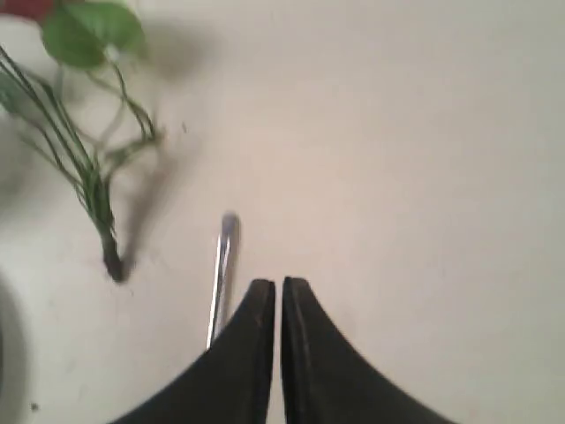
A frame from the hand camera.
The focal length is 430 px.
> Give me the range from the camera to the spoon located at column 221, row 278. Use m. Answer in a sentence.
It's roughly 0.344 m from the lens.
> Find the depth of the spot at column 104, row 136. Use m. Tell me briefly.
Roughly 0.380 m.
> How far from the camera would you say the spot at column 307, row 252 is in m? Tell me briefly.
Roughly 0.347 m from the viewpoint.
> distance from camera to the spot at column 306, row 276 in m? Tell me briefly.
Somewhere near 0.342 m.
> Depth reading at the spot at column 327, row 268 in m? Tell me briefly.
Roughly 0.343 m from the viewpoint.
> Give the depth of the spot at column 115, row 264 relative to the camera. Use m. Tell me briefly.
Roughly 0.344 m.
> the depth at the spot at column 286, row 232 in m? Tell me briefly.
Somewhere near 0.352 m.
